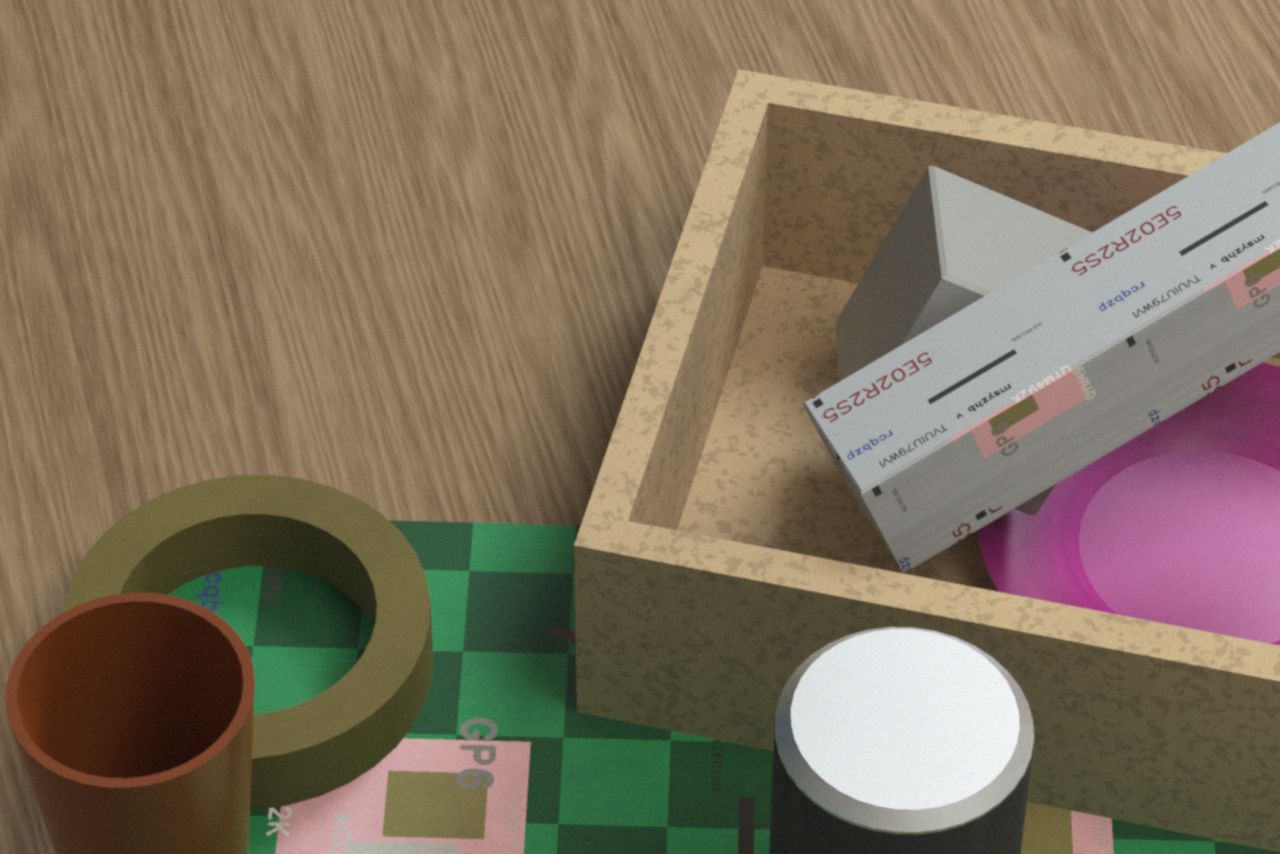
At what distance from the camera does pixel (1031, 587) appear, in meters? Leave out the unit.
1.20
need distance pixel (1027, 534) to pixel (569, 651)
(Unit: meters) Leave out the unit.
0.14
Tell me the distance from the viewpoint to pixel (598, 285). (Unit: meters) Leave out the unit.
1.31
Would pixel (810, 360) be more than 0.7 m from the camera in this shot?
Yes.
